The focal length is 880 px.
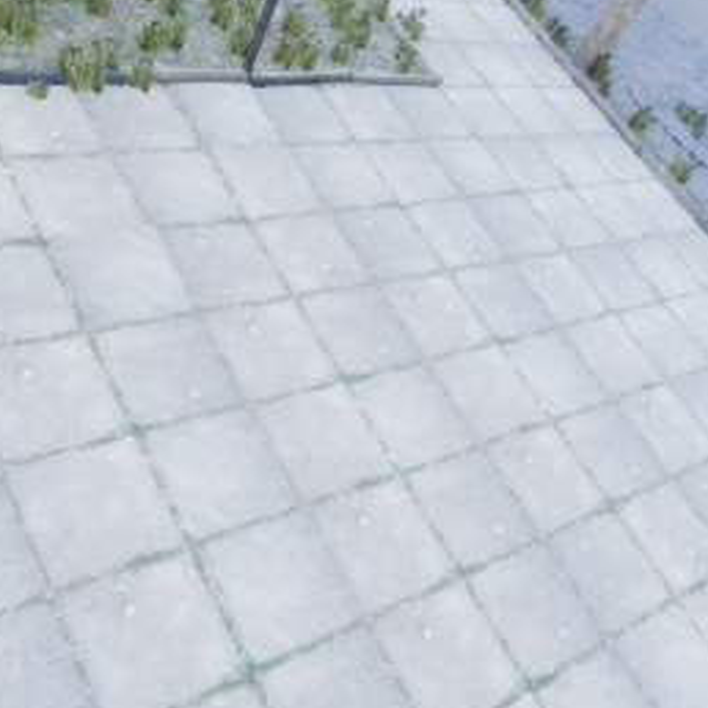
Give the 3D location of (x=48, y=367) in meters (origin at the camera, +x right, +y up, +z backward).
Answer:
(-2.33, -0.11, -6.78)

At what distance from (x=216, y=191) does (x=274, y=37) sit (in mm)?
3184

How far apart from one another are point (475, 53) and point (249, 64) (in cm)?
423

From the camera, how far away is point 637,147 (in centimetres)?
1301

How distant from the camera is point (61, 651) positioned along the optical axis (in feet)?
18.2

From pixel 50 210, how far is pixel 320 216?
2712 mm

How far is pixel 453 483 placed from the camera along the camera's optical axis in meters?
7.68

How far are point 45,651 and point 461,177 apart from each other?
7.34 metres

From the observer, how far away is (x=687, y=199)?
1256cm

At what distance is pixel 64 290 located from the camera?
730 centimetres

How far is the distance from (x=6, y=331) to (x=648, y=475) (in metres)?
6.11

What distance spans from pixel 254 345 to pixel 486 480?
2.39 m

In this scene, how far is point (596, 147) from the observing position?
499 inches

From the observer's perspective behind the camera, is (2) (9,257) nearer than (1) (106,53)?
Yes

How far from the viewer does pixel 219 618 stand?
6079 millimetres

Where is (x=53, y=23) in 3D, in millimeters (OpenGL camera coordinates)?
(-3134, 3452, -9401)

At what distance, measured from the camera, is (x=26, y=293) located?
23.4ft

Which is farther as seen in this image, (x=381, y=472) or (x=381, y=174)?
(x=381, y=174)

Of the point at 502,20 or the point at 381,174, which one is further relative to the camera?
the point at 502,20

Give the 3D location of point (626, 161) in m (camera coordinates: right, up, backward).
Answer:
(3.98, 2.80, -12.80)

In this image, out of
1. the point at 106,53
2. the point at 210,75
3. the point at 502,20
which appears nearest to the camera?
the point at 106,53

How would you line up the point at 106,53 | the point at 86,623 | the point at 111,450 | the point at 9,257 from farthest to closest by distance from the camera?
1. the point at 106,53
2. the point at 9,257
3. the point at 111,450
4. the point at 86,623

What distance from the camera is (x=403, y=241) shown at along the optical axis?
31.2 feet
